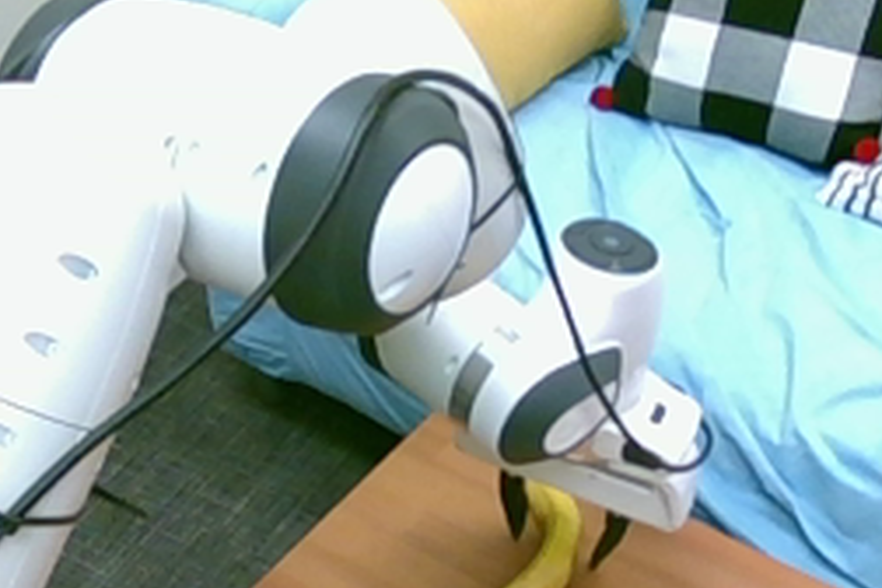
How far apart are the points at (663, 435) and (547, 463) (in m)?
0.14
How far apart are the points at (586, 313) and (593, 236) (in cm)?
6.1
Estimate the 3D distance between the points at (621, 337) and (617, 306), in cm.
2.6
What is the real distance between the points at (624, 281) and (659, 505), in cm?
23.8
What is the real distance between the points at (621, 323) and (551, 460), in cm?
10.4
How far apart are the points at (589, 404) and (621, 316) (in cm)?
6.5
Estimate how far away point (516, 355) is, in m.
0.94
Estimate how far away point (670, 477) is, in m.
1.07
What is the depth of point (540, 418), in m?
0.93
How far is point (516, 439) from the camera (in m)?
0.94
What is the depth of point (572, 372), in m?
0.93
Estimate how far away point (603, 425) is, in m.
0.97
